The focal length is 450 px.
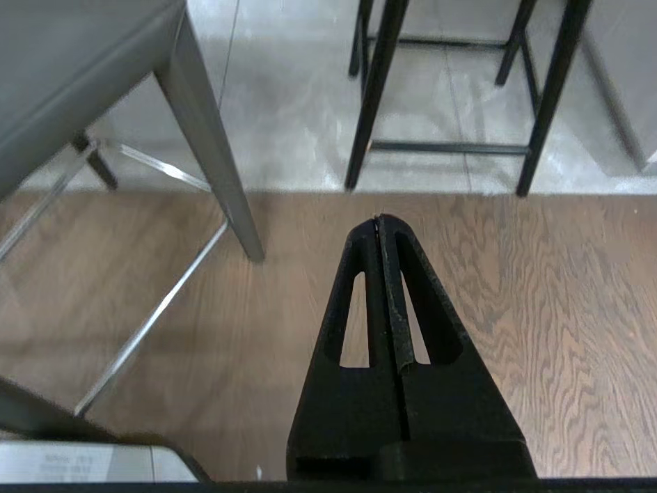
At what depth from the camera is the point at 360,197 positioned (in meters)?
1.014

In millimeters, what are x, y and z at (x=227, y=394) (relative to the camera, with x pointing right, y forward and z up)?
(-182, 814, -266)

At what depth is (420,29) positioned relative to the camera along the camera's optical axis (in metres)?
1.311

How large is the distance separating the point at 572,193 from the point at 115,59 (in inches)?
38.46

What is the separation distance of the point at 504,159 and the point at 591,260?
304mm

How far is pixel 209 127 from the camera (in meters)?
0.570

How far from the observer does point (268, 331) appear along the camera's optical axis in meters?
0.868

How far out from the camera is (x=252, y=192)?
40.28 inches

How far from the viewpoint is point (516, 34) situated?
1044mm

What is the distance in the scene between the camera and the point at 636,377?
819 millimetres

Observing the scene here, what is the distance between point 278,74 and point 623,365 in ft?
3.449

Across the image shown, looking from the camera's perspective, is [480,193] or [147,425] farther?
[480,193]

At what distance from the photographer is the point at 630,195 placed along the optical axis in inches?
40.02

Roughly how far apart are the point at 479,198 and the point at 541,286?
0.776ft

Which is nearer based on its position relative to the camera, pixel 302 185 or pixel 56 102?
pixel 56 102

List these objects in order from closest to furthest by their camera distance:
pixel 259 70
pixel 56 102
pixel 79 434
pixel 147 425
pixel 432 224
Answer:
pixel 56 102
pixel 79 434
pixel 147 425
pixel 432 224
pixel 259 70

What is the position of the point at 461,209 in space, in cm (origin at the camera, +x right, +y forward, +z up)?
(29.8, 99.7, 8.2)

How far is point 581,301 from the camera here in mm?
892

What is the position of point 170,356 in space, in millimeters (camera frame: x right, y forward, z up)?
(-295, 847, -204)

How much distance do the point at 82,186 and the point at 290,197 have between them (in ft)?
1.543

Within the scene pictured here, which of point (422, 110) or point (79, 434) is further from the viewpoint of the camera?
point (422, 110)

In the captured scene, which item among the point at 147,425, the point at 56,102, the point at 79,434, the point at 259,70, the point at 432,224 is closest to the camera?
the point at 56,102

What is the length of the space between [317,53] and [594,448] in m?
1.129
